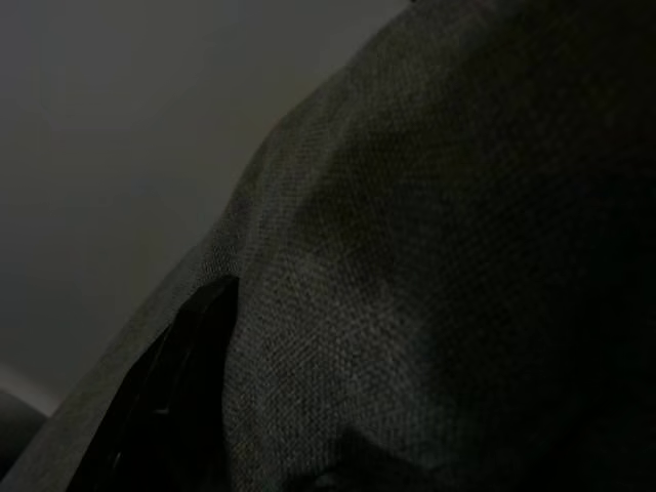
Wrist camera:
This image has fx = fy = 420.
does the spot at pixel (x=249, y=375) exceed 3.3 cm in distance from the camera
[a] Yes
[b] No
[a] Yes
What distance is there between the spot at pixel (x=342, y=455) and the spot at pixel (x=234, y=456)?
[a] 10.6 cm
[b] 2.4 cm
[c] 5.1 cm
[b] 2.4 cm
what is distance of the spot at pixel (x=317, y=339) to the camera
[a] 3.7 cm
[b] 6.5 cm
[b] 6.5 cm
Let me know the depth of the spot at pixel (x=342, y=455).
[a] 3.9 cm
[b] 6.5 cm
[b] 6.5 cm
Q: distance between the spot at pixel (x=249, y=375) and the spot at pixel (x=328, y=276)?
[a] 0.7 cm
[b] 0.3 cm
[c] 2.9 cm
[d] 1.4 cm
[c] 2.9 cm
is the camera less than 10 cm away from the spot at pixel (x=234, y=456)
[a] No
[b] Yes
[b] Yes
